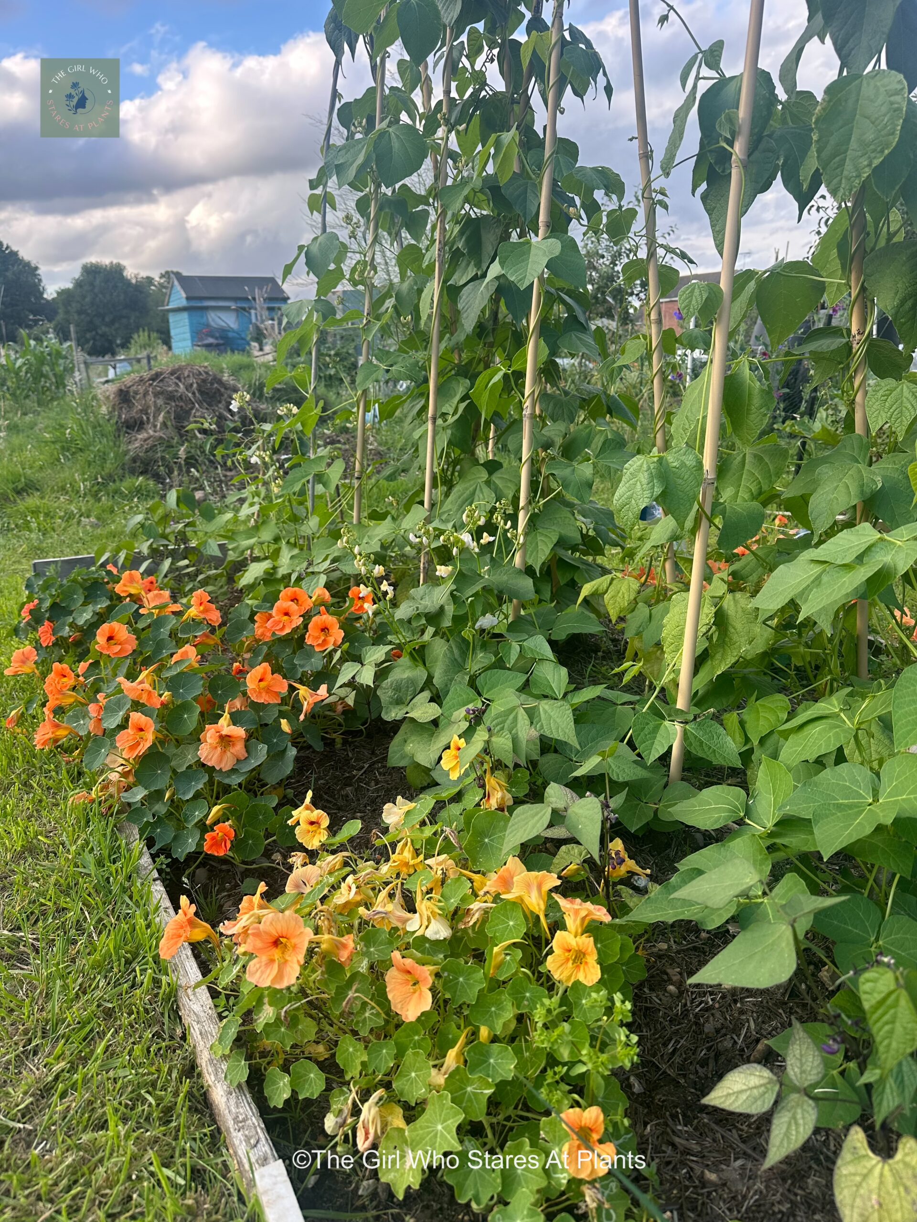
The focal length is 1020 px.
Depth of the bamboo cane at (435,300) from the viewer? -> 141.2 inches
